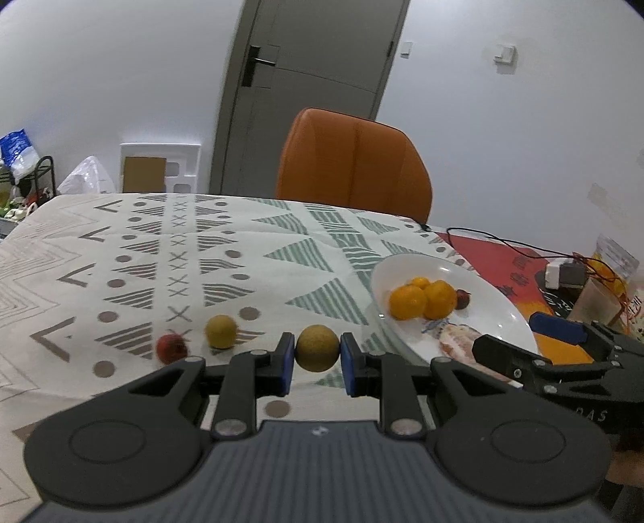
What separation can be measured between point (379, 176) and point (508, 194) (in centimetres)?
48.6

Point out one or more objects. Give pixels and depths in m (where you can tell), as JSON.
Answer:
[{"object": "round yellow-brown fruit", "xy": [317, 348], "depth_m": 0.132}, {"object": "small red fruit", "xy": [172, 348], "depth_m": 0.186}, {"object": "cup", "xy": [592, 298]}]

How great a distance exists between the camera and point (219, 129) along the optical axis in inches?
55.44

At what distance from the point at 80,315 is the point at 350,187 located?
728 mm

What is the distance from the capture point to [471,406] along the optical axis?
0.204 feet

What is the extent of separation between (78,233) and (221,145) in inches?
53.24

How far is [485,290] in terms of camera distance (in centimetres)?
34.4

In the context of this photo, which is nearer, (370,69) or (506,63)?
(506,63)

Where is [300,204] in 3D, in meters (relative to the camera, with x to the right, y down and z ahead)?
(-0.032, -0.109, 0.502)

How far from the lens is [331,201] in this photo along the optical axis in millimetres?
770

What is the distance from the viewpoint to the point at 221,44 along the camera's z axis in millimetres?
1141

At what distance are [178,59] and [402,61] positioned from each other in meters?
1.201

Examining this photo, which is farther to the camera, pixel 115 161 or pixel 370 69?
pixel 370 69

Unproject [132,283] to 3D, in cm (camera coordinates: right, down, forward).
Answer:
(-17.7, 1.4, 24.5)

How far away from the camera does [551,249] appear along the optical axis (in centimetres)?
71.1

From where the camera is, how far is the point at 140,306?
22.3cm

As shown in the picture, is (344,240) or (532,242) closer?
(344,240)

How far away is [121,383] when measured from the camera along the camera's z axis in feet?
0.549
